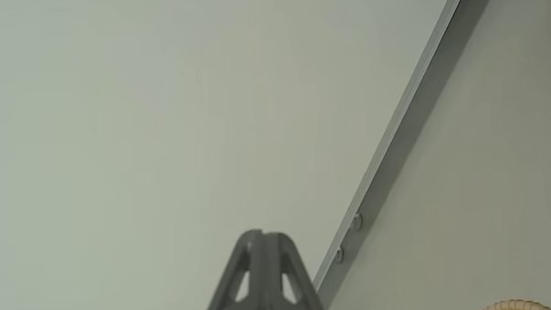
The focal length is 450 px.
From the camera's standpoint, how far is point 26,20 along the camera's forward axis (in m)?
0.597

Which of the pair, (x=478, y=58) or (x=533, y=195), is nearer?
(x=533, y=195)

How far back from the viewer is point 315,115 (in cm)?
74.4

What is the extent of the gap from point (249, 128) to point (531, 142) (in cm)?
39.7

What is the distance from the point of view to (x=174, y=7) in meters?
0.633

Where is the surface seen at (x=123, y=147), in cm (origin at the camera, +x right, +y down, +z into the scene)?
(-24.0, -1.1, 70.2)

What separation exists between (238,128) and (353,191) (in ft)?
0.816

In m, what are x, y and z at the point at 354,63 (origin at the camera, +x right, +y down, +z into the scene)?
(0.122, -0.139, 0.719)

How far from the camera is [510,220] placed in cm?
59.8

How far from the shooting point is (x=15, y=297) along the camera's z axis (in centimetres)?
77.8

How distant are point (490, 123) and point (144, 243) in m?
0.594

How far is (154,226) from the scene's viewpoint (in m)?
0.775

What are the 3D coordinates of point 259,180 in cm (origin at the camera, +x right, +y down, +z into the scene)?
(-2.9, 4.5, 77.7)

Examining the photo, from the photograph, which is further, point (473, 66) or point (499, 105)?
point (473, 66)

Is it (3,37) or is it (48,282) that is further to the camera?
(48,282)

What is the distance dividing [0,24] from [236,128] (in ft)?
1.172

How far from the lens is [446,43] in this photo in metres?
0.798

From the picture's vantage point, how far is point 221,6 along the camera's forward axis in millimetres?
645

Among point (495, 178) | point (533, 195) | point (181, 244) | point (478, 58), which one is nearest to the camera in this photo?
point (533, 195)

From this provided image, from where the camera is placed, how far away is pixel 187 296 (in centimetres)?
86.2

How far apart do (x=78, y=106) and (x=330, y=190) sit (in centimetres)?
44.3

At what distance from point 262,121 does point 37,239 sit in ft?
1.430

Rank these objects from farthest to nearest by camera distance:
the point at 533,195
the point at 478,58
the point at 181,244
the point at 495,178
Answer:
1. the point at 181,244
2. the point at 478,58
3. the point at 495,178
4. the point at 533,195
